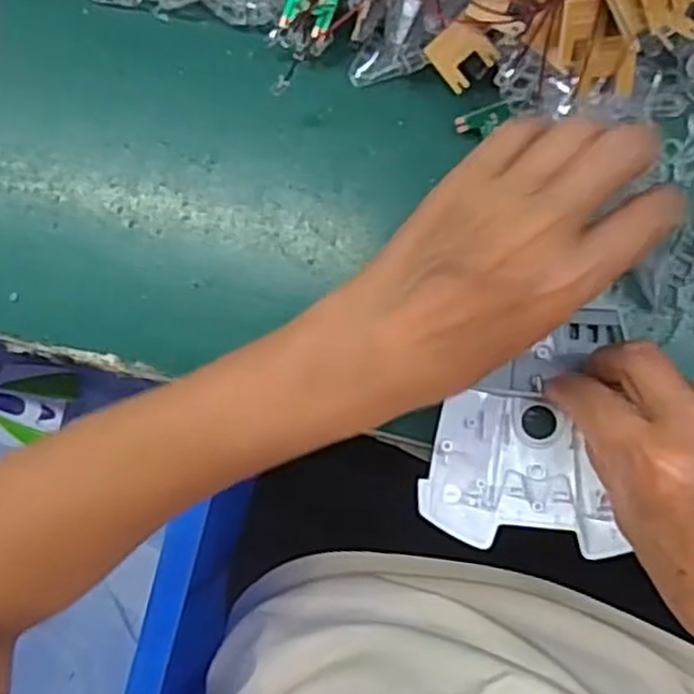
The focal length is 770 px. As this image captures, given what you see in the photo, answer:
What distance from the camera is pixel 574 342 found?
0.36 m

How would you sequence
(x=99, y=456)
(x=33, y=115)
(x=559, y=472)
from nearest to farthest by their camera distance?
(x=99, y=456) < (x=559, y=472) < (x=33, y=115)

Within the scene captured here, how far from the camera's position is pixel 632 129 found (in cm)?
26.3

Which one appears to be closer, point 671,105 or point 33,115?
point 671,105

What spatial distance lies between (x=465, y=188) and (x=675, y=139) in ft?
0.45

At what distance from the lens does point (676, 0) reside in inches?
12.29

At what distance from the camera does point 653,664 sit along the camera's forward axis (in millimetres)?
433

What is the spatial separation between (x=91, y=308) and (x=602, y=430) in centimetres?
25.5

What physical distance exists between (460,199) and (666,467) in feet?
0.39

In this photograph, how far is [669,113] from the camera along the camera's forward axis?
0.36m

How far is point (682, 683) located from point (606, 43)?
0.33 m

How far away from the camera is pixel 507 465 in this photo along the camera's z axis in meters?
0.36

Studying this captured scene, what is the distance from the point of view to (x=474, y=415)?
1.179 feet

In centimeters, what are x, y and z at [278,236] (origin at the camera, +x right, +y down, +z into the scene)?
(-3.4, -5.5, 38.4)

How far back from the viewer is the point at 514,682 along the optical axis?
0.38 meters

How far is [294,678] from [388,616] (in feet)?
0.20

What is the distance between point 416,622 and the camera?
437 millimetres

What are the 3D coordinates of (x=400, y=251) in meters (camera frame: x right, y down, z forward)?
(0.020, -0.035, 0.286)

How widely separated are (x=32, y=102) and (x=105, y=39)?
5.2cm

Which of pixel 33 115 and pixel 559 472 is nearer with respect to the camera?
pixel 559 472

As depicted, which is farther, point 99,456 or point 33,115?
point 33,115

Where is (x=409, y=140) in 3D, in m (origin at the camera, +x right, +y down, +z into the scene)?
(0.031, -0.101, 0.377)

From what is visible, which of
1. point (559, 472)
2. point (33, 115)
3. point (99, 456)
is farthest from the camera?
point (33, 115)
